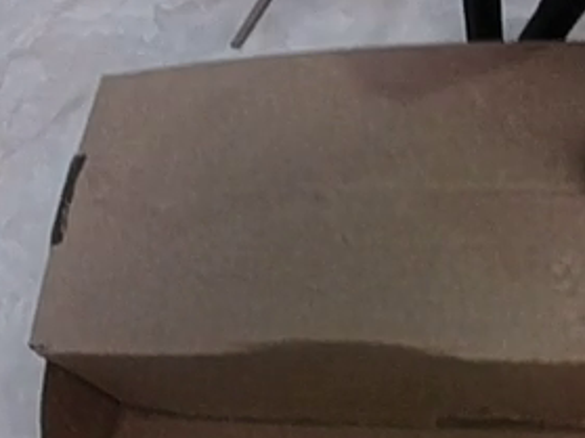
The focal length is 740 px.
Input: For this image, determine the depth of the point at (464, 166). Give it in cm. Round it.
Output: Around 18cm.
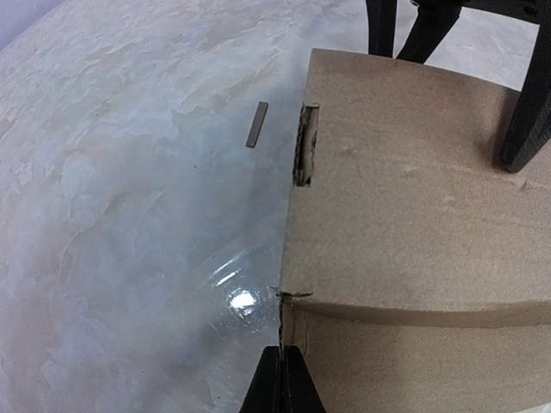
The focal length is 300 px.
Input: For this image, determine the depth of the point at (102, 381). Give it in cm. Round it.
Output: Around 11cm.
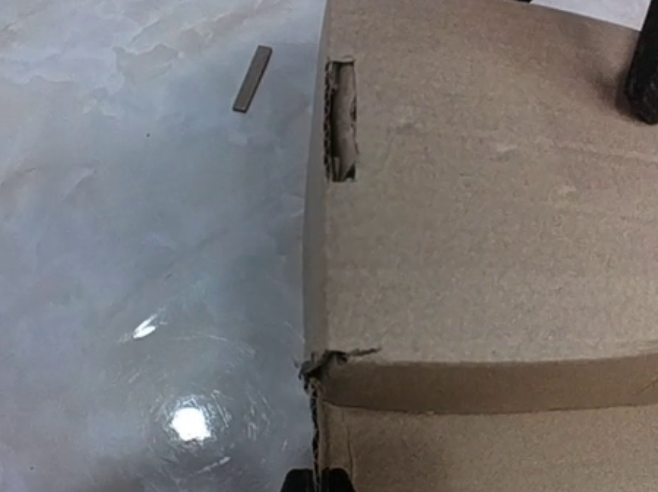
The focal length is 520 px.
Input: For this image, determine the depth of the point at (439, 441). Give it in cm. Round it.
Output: Around 12cm.
